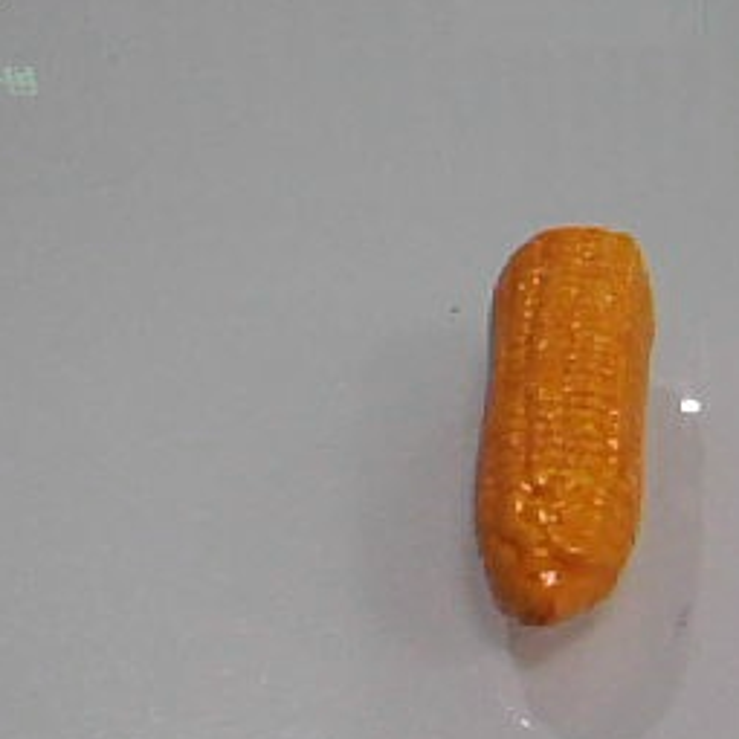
Question: Checking: how far is the orange-yellow corn cob at <563, 424> from my camera right now? Report lengths in cm. Format: JSON
Answer: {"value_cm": 32.7}

Question: Can I get the width of the orange-yellow corn cob at <563, 424>? Report lengths in cm. Format: JSON
Answer: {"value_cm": 3.9}

